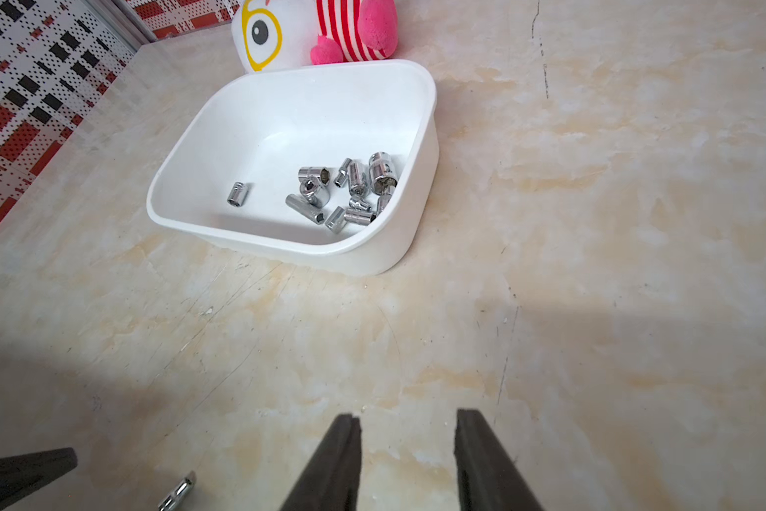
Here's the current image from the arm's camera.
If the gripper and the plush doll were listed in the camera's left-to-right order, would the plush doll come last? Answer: no
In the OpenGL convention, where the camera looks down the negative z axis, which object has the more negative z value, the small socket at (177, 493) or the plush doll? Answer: the plush doll
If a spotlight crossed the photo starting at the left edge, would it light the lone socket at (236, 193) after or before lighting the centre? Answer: before
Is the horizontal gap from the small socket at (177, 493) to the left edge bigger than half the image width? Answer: no
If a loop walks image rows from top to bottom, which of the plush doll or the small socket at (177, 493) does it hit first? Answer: the plush doll
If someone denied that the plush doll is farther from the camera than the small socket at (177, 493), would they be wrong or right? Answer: wrong
